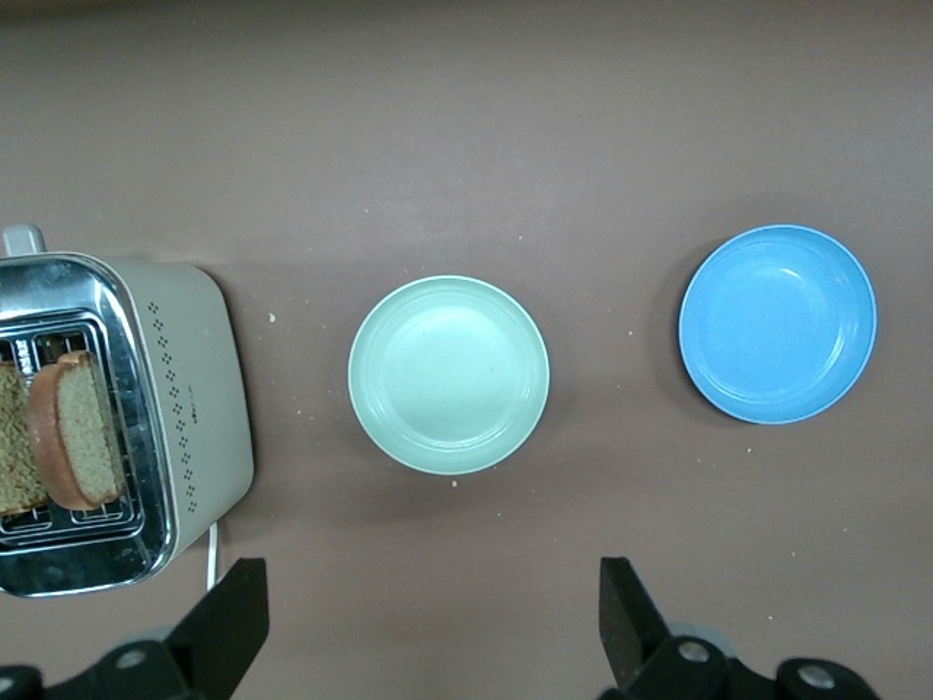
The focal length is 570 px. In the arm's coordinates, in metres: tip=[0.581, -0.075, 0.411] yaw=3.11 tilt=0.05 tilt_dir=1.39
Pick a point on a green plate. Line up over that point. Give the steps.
Green plate: at (448, 356)
Spot straight below the gripper: (464, 362)
Gap right in the image: about -0.016 m
Gap up in the image: about 0.006 m
Image right, in the arm's axes = (cos(yaw), sin(yaw)) = (cos(3.11), sin(3.11)) = (-1.000, 0.032)
Image up, in the arm's axes = (-sin(yaw), cos(yaw)) = (-0.032, -1.000)
Move = gap right * image right + gap up * image up = -0.016 * (-1.000, 0.032) + 0.006 * (-0.032, -1.000) = (0.016, -0.007) m
Goal = tip + move = (0.581, -0.075) + (0.016, -0.007) = (0.597, -0.082) m
Length of the move = sqrt(0.016^2 + (-0.007)^2) = 0.017 m
Lined up before moving (within 0.02 m)? 0.017 < 0.02, so yes
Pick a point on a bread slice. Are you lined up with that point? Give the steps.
Bread slice: at (73, 430)
Spot straight below the gripper: (464, 362)
Gap right in the image: about -0.255 m
Gap up in the image: about -0.011 m
Image right, in the arm's axes = (cos(yaw), sin(yaw)) = (cos(3.11), sin(3.11)) = (-1.000, 0.032)
Image up, in the arm's axes = (-sin(yaw), cos(yaw)) = (-0.032, -1.000)
Move = gap right * image right + gap up * image up = -0.255 * (-1.000, 0.032) + (-0.011) * (-0.032, -1.000) = (0.255, 0.003) m
Goal = tip + move = (0.581, -0.075) + (0.255, 0.003) = (0.836, -0.072) m
Length of the move = sqrt(0.255^2 + 0.003^2) = 0.255 m
Lined up (within 0.02 m)? 0.255 >= 0.02, so no
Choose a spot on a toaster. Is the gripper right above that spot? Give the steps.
Toaster: at (153, 321)
Spot straight below the gripper: (464, 362)
Gap right in the image: about -0.232 m
Gap up in the image: about 0.057 m
Image right, in the arm's axes = (cos(yaw), sin(yaw)) = (cos(3.11), sin(3.11)) = (-1.000, 0.032)
Image up, in the arm's axes = (-sin(yaw), cos(yaw)) = (-0.032, -1.000)
Move = gap right * image right + gap up * image up = -0.232 * (-1.000, 0.032) + 0.057 * (-0.032, -1.000) = (0.230, -0.064) m
Goal = tip + move = (0.581, -0.075) + (0.230, -0.064) = (0.811, -0.139) m
Length of the move = sqrt(0.230^2 + (-0.064)^2) = 0.239 m
Lined up (within 0.02 m)? 0.239 >= 0.02, so no
